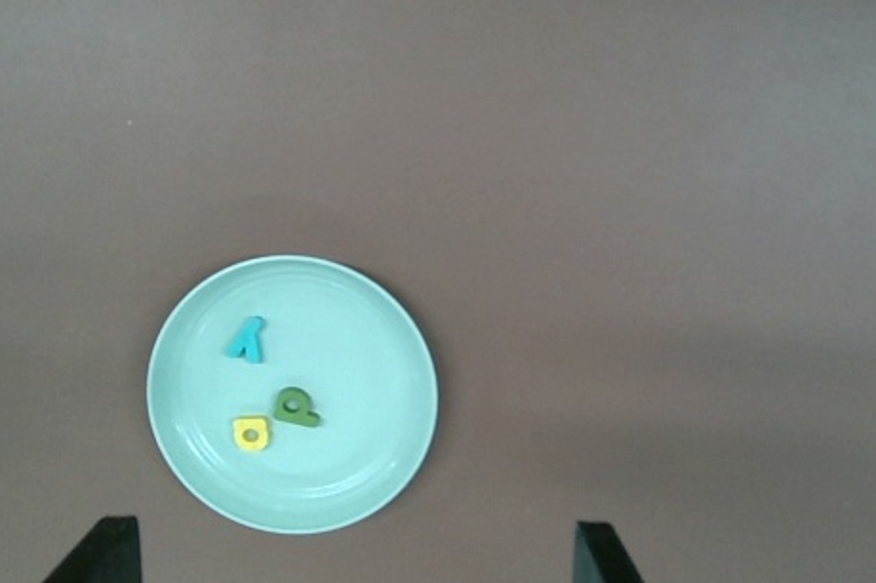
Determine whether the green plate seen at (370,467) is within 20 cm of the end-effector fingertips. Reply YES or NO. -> NO
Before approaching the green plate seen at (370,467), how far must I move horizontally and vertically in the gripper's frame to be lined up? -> 1.6 cm left / 12.3 cm down
